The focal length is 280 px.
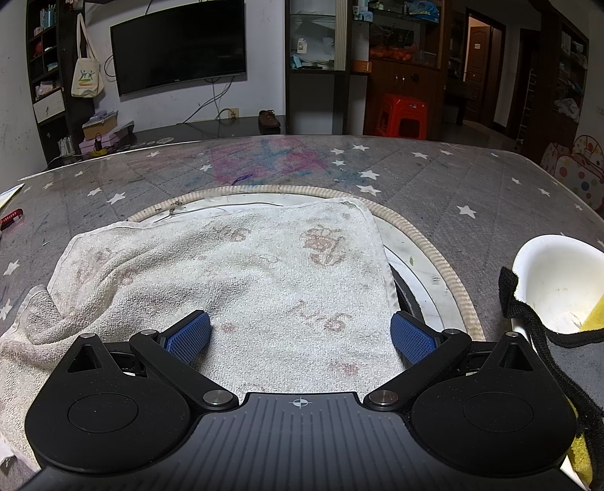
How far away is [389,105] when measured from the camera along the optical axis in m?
1.85

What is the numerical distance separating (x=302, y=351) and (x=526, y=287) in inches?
5.41

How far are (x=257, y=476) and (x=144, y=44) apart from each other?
244.3 centimetres

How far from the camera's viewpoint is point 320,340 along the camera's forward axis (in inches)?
6.13

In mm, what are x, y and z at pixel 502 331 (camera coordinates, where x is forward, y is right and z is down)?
(154, 140, 58)

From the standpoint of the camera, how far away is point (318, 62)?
156.6 centimetres

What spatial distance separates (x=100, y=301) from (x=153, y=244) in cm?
7.1

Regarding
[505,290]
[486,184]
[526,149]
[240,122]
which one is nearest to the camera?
[505,290]

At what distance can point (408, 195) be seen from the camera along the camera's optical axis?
287mm

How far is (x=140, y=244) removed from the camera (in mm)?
210

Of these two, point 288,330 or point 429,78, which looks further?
point 429,78

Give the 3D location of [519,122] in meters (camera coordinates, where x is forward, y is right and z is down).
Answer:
(3.268, 3.610, -2.067)

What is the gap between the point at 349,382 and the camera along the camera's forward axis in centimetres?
13.7

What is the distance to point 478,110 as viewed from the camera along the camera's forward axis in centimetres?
380.9

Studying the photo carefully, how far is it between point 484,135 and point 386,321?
4392 mm

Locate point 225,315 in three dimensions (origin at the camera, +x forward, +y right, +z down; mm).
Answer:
(167, -47, 42)

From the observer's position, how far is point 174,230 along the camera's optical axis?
0.23 m

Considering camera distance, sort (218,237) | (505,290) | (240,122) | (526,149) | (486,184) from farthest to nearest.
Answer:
(526,149), (240,122), (486,184), (218,237), (505,290)

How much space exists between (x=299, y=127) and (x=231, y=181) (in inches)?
75.93

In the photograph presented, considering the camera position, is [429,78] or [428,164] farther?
[429,78]

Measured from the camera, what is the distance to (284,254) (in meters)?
0.21

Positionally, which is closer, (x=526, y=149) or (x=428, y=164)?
(x=428, y=164)

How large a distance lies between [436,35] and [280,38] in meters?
1.38
